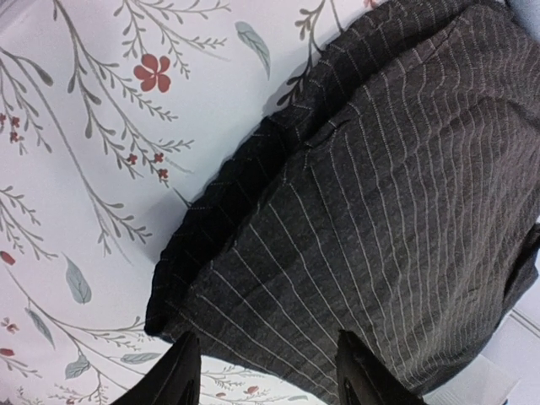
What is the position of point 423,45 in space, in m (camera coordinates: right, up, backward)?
(0.074, 0.073, -0.110)

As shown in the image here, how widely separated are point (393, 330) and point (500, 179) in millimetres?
177

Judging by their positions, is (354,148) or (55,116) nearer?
(55,116)

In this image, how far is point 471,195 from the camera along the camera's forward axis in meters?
0.19

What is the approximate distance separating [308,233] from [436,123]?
0.10 metres

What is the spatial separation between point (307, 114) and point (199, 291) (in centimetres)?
7.8

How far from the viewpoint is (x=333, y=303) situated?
16.9cm

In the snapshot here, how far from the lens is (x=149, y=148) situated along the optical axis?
0.10m

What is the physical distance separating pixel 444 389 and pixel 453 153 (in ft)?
2.12

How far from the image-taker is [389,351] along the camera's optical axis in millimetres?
245

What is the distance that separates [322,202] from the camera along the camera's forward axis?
13.1 cm

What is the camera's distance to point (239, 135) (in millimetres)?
111

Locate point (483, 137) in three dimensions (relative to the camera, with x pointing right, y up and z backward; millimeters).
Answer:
(157, 44, -167)

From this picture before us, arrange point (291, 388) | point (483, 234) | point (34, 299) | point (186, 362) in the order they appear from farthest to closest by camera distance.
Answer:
point (483, 234) → point (291, 388) → point (34, 299) → point (186, 362)

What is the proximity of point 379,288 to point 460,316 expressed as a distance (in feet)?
0.78

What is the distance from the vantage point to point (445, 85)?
12.7cm

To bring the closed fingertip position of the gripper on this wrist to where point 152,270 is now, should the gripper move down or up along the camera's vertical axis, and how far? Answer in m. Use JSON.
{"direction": "up", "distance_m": 0.020}

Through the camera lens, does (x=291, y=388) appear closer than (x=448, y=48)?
No

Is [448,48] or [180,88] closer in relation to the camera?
[180,88]

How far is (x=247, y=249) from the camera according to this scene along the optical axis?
12.1cm

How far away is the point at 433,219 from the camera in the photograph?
18.4cm

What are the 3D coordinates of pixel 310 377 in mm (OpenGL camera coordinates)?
(36, -148, -205)

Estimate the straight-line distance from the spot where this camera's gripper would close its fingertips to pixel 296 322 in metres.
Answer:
0.07

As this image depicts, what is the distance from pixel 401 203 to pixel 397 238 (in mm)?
26

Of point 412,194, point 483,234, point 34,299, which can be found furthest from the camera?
point 483,234

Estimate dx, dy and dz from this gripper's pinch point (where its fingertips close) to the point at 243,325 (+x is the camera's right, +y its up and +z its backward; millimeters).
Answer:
(-12, -12, -41)

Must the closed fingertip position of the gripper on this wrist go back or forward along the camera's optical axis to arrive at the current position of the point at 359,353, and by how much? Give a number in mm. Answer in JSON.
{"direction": "back", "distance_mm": 19}
